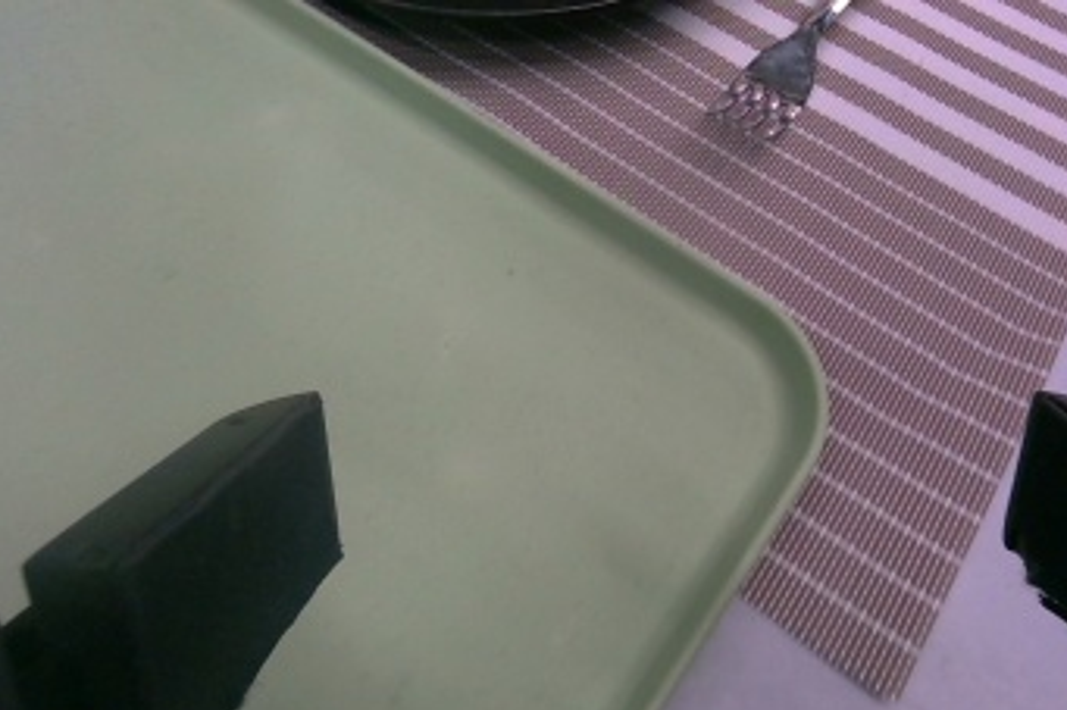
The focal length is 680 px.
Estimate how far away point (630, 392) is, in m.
0.177
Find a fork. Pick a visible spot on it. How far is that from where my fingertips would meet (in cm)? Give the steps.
Where the fingertips would meet: at (659, 414), depth ≈ 11.2 cm
Fork: at (761, 101), depth ≈ 22.7 cm
Forward = object depth - fingertip depth = 22.7 - 11.2 = 11.5 cm
Right of the fingertips ≈ 4.4 cm
Down from the fingertips ≈ -9.8 cm
Distance = √(forward² + right² + down²) = √(11.5² + 4.4² + (-9.8)²) = 15.7 cm
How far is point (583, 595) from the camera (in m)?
0.155
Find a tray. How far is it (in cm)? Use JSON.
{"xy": [248, 226], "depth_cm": 18.9}
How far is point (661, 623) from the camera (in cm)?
15.4
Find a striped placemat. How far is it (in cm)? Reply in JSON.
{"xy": [918, 217], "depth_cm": 21.3}
